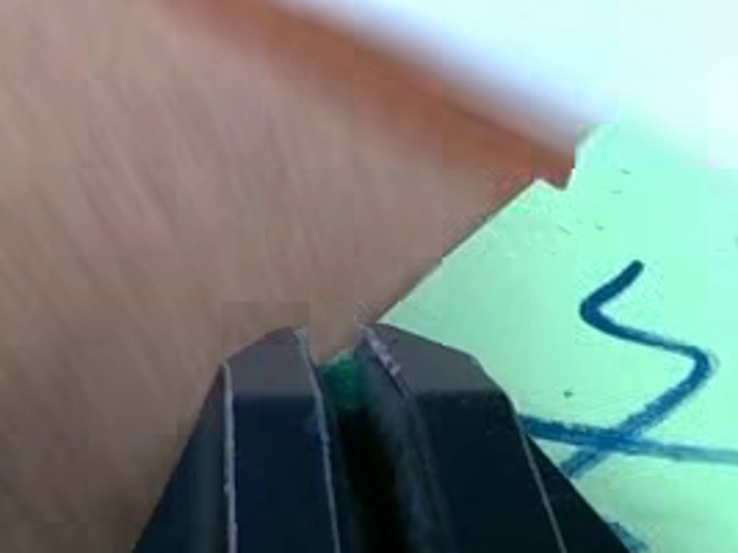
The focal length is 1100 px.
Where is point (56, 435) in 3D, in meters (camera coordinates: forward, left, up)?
(0.131, 0.039, -0.020)

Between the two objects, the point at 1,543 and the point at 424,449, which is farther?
the point at 1,543

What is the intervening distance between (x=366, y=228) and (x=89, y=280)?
42mm

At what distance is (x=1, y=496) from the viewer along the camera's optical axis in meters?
0.124

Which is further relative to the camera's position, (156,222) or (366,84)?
(366,84)

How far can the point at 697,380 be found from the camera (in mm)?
133

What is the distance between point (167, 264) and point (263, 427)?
8.6cm

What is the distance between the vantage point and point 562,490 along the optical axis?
7.3cm

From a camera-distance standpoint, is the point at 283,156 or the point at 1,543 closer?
the point at 1,543

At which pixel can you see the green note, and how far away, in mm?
(678, 468), 120 mm

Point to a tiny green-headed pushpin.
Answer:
(341,380)

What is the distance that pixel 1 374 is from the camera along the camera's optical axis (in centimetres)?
13.6

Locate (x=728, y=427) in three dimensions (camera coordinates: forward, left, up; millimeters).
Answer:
(127, -39, -17)

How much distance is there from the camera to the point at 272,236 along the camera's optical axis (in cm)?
16.2

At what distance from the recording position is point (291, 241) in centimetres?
16.1

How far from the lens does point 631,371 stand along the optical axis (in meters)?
0.132

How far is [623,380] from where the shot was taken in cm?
13.0

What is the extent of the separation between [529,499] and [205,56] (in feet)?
0.456

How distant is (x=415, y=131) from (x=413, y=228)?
0.026 meters
